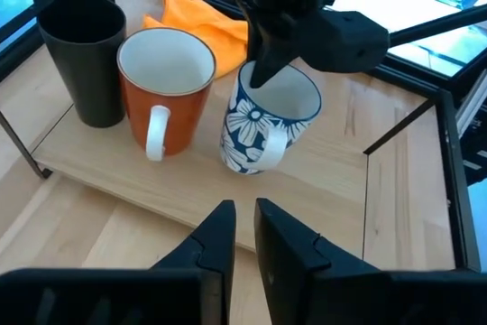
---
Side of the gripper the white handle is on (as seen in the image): left
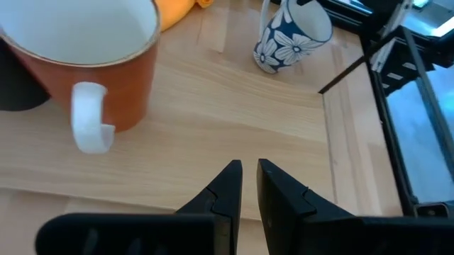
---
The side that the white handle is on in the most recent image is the left.
